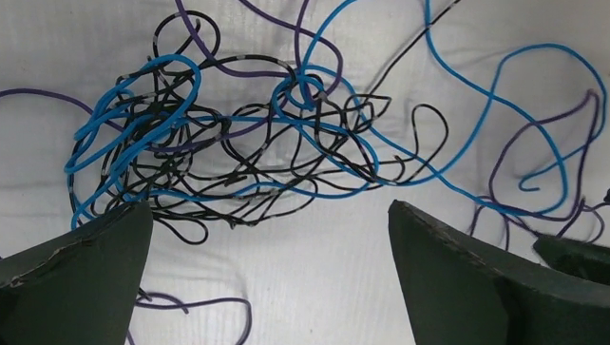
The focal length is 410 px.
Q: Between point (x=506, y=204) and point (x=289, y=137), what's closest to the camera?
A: Point (x=289, y=137), it seems.
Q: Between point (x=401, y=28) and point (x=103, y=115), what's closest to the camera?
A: Point (x=103, y=115), it seems.
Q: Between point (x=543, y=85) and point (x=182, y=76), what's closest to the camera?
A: Point (x=182, y=76), it seems.
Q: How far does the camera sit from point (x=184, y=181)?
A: It's 179 millimeters away.
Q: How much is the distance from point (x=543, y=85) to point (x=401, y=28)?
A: It's about 93 millimeters.
